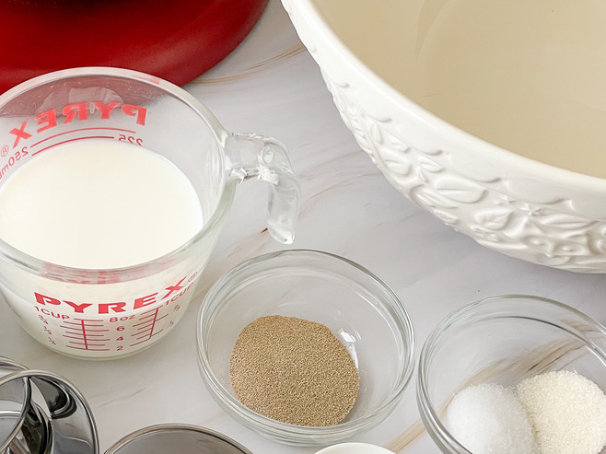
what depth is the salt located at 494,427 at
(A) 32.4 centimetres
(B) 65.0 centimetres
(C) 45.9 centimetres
(C) 45.9 centimetres

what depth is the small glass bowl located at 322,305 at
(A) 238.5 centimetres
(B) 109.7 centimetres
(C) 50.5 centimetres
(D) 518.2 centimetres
(C) 50.5 centimetres

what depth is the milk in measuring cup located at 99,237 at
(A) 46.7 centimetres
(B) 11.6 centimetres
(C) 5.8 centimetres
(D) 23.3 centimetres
(A) 46.7 centimetres

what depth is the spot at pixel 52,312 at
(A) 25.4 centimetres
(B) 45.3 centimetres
(B) 45.3 centimetres

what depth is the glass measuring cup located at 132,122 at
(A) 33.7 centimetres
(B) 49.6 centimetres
(B) 49.6 centimetres

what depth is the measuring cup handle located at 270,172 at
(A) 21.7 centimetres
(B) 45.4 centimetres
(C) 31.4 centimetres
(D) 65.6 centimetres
(B) 45.4 centimetres

